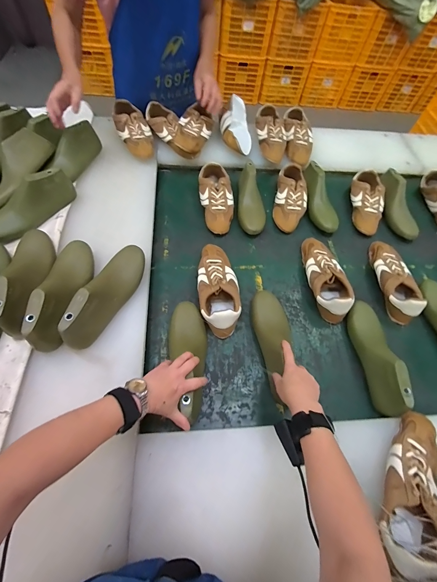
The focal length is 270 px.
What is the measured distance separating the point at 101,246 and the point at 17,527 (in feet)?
1.863

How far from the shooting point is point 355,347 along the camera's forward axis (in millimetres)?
675

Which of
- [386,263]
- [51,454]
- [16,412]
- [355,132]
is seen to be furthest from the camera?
[355,132]

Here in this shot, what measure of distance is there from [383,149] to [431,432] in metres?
1.070

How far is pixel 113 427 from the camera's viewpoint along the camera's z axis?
0.386 meters

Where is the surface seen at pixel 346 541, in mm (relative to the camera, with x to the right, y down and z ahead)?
(138, 271, 291)

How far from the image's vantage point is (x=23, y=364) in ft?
1.805

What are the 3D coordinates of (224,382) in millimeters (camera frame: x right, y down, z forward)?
(13, 215, 627)

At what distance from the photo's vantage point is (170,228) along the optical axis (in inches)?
33.08

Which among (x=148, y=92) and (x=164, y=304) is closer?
(x=164, y=304)

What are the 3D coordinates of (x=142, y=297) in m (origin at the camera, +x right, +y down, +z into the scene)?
(-0.187, 0.015, 0.657)

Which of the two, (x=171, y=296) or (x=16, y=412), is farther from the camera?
(x=171, y=296)

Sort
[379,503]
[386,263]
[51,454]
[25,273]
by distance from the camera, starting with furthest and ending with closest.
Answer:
1. [386,263]
2. [25,273]
3. [379,503]
4. [51,454]

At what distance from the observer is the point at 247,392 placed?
620 millimetres

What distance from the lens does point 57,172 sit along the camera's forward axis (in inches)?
28.35

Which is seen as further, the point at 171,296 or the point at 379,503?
the point at 171,296

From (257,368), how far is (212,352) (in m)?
0.115

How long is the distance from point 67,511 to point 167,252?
599mm

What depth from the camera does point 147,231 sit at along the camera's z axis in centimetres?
78.5

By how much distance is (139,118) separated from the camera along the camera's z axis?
3.138 feet

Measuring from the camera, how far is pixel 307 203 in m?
0.899

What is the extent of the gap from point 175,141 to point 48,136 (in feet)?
1.229

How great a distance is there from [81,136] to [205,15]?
56.1 centimetres
